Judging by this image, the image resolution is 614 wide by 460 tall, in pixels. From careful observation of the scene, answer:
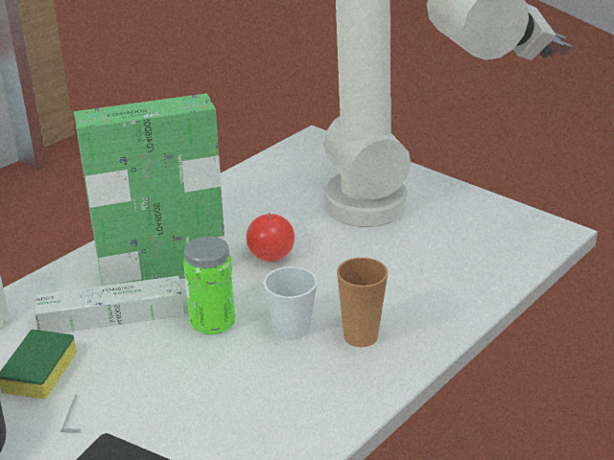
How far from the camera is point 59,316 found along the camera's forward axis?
4.170 ft

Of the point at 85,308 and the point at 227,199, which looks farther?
the point at 227,199

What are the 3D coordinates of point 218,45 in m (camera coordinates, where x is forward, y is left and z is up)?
(4.663, 0.441, 0.917)

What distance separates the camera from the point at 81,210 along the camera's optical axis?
3.347 m

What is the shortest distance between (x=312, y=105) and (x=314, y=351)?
9.502ft

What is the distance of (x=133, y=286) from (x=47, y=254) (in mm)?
1904

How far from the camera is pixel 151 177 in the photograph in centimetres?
128.8

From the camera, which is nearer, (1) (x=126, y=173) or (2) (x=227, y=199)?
(1) (x=126, y=173)

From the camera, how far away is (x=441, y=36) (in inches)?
185.99

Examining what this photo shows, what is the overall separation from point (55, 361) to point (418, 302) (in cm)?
50.4

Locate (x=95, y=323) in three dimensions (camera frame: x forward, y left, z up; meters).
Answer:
(1.290, 0.290, -0.128)

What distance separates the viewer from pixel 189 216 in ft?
4.389

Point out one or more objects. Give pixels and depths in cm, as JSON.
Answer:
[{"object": "sponge", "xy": [37, 364], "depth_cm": 118.5}, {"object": "cup", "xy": [291, 309], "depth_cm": 123.0}]

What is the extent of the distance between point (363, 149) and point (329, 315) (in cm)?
27.5

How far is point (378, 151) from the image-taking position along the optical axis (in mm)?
1442

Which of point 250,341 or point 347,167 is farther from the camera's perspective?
point 347,167

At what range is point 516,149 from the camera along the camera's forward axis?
370.0cm

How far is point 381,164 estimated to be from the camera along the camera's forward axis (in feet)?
4.778
